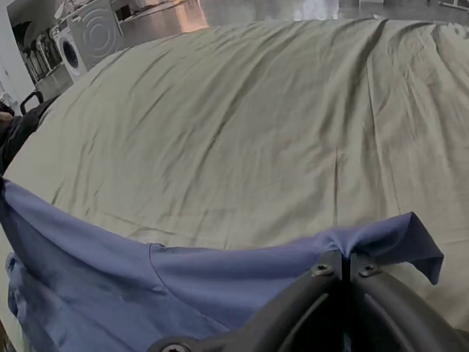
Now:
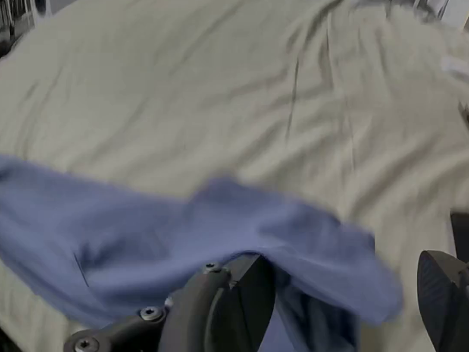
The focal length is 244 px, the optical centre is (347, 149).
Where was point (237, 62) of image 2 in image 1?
[260, 176]
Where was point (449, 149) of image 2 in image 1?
out of view
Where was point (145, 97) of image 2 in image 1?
[162, 240]
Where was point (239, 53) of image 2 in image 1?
[262, 158]
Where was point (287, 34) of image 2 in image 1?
[320, 110]
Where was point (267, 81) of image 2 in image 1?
[299, 210]
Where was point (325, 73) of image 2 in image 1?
[374, 181]
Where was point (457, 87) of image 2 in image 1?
out of view
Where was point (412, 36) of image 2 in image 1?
out of view
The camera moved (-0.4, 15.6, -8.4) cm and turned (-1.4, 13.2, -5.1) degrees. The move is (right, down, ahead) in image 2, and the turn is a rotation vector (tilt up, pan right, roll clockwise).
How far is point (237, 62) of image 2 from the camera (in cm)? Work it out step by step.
Same point in image 1: (260, 176)
Lens distortion: too large to triangulate
Estimated depth ≈ 35.4 cm
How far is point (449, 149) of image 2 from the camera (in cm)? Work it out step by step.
Same point in image 1: out of view, so can't triangulate
Estimated depth ≈ 33.6 cm
